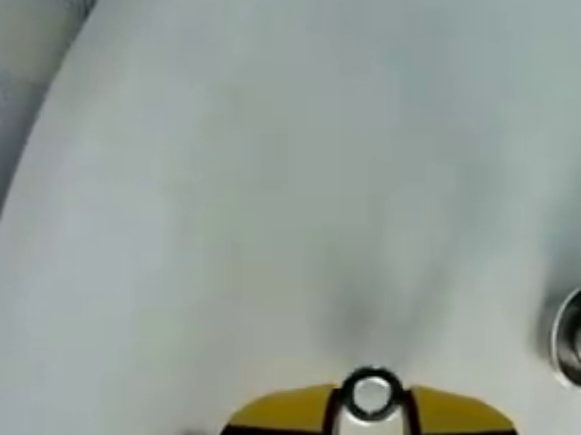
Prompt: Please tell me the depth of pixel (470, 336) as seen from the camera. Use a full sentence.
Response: The z-distance from the camera to pixel (470, 336) is 0.126 meters.

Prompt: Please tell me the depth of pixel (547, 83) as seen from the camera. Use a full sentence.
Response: The z-distance from the camera to pixel (547, 83) is 0.139 meters.

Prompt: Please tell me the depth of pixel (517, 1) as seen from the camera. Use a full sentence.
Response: The z-distance from the camera to pixel (517, 1) is 0.148 meters.

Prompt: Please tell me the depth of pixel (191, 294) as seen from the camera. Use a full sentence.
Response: The z-distance from the camera to pixel (191, 294) is 0.141 meters.

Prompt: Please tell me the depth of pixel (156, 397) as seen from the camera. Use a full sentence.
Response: The z-distance from the camera to pixel (156, 397) is 0.136 meters.

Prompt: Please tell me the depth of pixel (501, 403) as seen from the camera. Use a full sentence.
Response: The z-distance from the camera to pixel (501, 403) is 0.120 meters.

